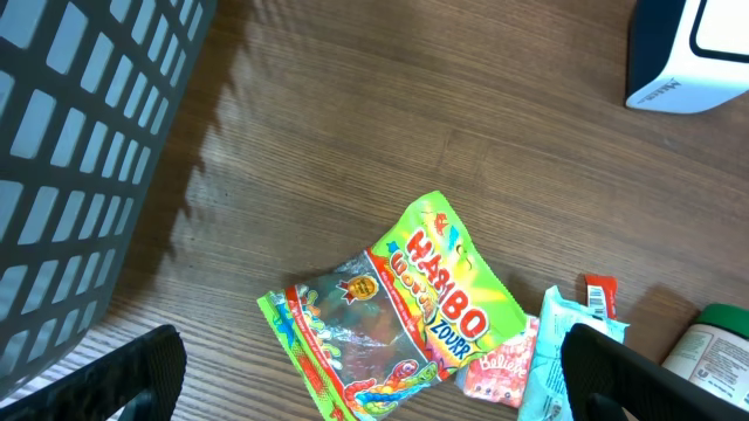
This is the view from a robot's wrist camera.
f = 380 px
What move do the gripper fingers need, in their own frame, to reach the jar?
right by 27.5cm, down by 17.4cm, forward by 15.6cm

What move do the gripper fingers need, in their own frame, to reach the white barcode scanner?
right by 25.9cm, up by 3.6cm, forward by 26.0cm

what's the forward distance to the round green lid from the fingertips along the approach axis
17.7cm

The round green lid on the left side of the tool?
no

